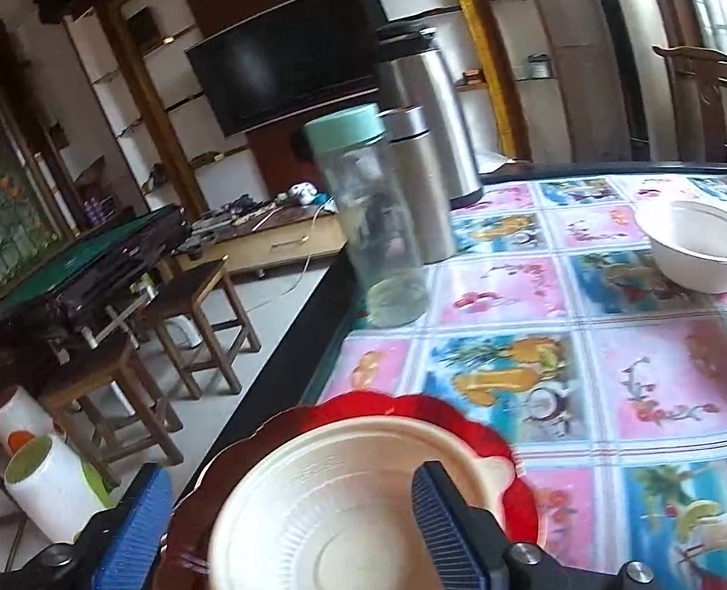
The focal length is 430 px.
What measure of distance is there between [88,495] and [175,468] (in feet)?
1.13

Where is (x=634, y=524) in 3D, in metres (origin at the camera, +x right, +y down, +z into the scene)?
(0.161, 0.118, 0.179)

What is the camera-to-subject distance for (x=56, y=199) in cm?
265.6

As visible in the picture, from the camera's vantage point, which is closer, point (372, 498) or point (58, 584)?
point (58, 584)

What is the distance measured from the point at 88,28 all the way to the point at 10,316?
2.32 meters

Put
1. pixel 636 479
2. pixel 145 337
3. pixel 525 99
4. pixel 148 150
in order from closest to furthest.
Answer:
pixel 636 479
pixel 525 99
pixel 145 337
pixel 148 150

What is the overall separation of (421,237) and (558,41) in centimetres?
217.0

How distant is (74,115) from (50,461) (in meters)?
3.01

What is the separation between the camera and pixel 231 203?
9.523 ft

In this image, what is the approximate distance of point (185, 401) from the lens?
1688 millimetres

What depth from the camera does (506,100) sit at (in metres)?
2.16

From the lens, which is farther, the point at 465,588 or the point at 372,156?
the point at 372,156

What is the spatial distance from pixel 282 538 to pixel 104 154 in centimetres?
358.3

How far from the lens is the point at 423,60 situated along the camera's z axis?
1.875ft

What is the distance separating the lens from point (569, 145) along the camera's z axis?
2.15 metres

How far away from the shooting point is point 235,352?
5.871 feet

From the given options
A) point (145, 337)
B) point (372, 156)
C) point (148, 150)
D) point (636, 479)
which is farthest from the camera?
point (148, 150)

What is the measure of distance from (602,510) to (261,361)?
5.659ft

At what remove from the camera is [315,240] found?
2478mm

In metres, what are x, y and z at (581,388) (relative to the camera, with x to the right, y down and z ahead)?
(0.165, 0.062, 0.283)

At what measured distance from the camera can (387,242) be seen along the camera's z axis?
387 millimetres

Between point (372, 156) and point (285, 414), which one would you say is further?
point (372, 156)

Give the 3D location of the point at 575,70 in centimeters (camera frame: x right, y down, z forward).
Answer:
(121.7, -126.8, 192.3)
